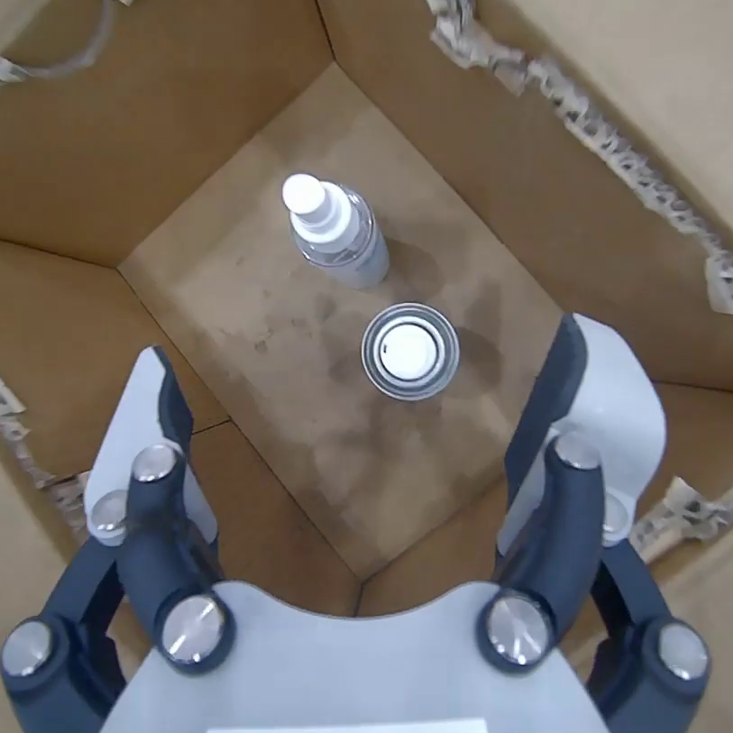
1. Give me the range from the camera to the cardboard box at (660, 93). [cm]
Roughly 12.5 cm.
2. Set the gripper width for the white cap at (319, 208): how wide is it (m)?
Looks like 0.025 m.
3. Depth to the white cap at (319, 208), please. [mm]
Around 172 mm.
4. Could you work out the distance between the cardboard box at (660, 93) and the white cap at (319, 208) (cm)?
Estimated: 12.0 cm.
